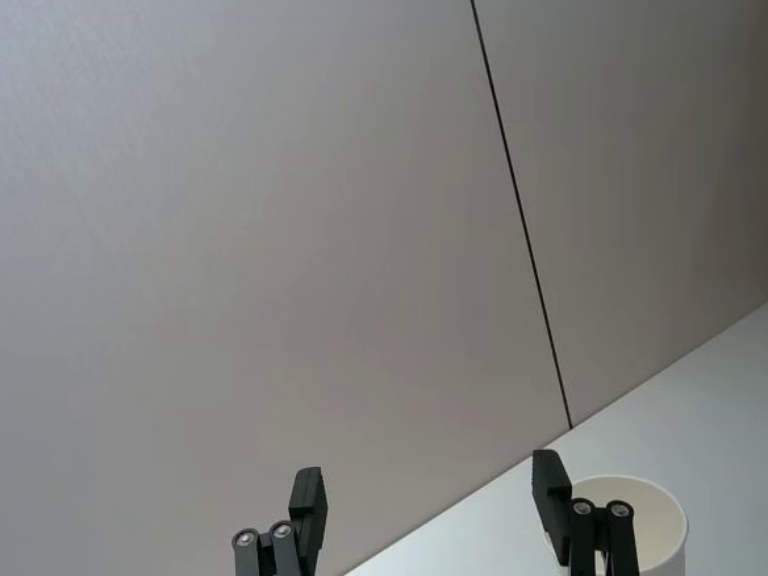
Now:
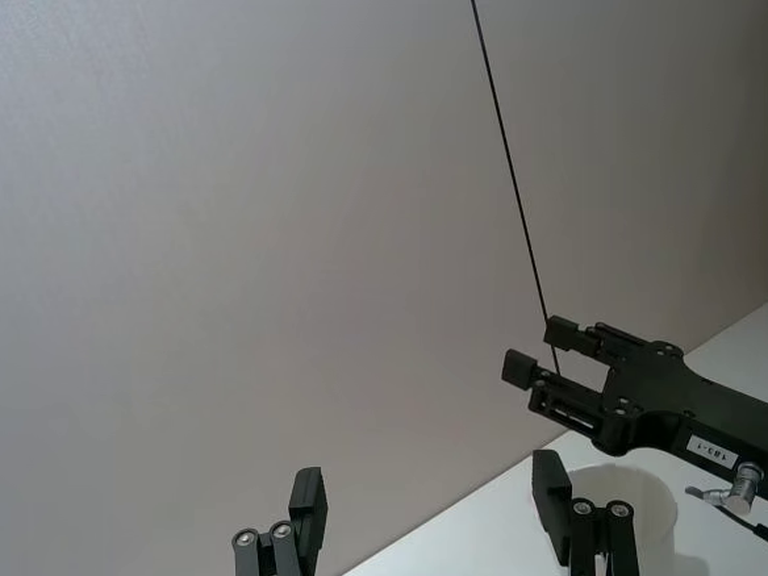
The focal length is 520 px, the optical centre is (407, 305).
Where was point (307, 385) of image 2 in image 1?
[307, 386]
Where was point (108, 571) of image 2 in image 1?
[109, 572]
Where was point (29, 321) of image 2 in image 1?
[30, 322]
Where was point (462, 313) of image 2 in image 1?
[462, 313]
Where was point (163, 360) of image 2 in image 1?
[164, 361]
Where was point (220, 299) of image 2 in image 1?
[221, 299]
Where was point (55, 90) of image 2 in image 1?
[56, 91]
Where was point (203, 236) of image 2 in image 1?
[203, 236]
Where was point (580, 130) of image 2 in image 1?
[580, 131]
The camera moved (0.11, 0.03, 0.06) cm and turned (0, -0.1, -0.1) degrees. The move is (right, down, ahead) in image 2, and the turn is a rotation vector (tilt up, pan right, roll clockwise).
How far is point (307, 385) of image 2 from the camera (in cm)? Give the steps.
Match in image 1: (307, 386)
Lens distortion: small
Corrected for the turn = (307, 386) rotated by (0, 0.1, 0.1) degrees = (308, 386)
Shift in x = 308 − 307 = 1 px, too small to triangulate
Estimated depth ≈ 45.6 cm
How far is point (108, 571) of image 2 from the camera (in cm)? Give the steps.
Match in image 1: (109, 572)
Lens distortion: small
Corrected for the turn = (109, 572) rotated by (0, 0.1, 0.1) degrees = (110, 571)
Shift in x = 110 − 108 = 2 px, too small to triangulate
Estimated depth ≈ 39.6 cm
